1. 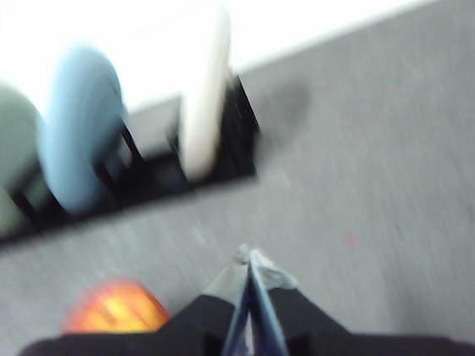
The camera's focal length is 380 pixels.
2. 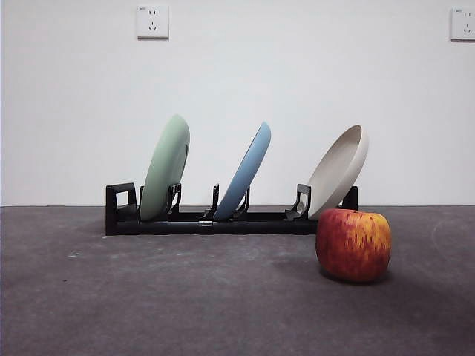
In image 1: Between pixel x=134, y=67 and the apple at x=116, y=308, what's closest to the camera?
The apple at x=116, y=308.
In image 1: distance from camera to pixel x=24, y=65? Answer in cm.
82.2 centimetres.
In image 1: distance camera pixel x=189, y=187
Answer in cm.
45.3 centimetres.
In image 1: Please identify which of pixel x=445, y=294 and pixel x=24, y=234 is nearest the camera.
Pixel x=445, y=294.
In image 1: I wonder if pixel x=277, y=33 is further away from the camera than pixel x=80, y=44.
Yes.
